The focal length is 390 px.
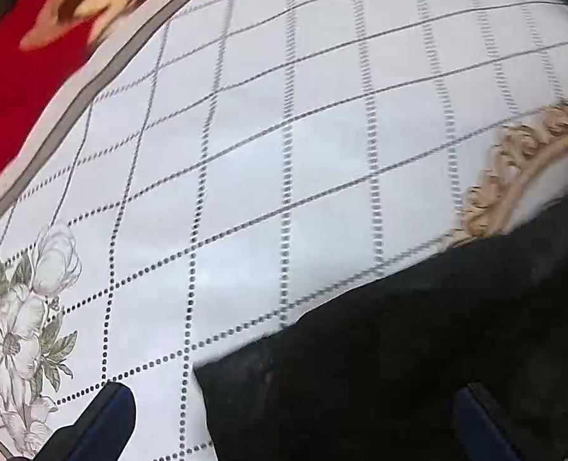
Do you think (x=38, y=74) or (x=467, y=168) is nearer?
(x=467, y=168)

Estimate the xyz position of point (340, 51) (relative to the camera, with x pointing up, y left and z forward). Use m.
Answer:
(0.125, -0.038, 0.245)

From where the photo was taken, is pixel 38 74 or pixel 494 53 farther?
pixel 38 74

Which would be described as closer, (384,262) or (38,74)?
(384,262)

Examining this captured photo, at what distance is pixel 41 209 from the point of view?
0.772 ft

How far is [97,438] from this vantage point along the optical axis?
76 mm

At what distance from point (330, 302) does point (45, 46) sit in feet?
1.210

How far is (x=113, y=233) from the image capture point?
0.727 feet

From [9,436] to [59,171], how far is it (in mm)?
196

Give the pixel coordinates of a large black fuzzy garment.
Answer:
(482,374)

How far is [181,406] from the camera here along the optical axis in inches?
7.32

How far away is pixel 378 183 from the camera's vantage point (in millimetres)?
212

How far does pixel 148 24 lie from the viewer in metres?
0.282

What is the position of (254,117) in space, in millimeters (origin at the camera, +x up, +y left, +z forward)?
(71, 19, 234)

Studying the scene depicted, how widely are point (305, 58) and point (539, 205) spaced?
0.179 meters

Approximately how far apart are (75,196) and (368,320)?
7.94 inches

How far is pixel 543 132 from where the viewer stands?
0.695 feet

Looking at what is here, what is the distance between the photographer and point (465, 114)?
220mm
